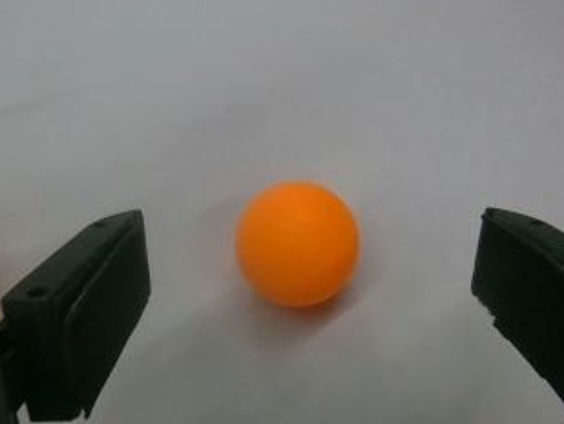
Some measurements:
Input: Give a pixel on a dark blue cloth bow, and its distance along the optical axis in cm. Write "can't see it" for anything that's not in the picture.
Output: can't see it
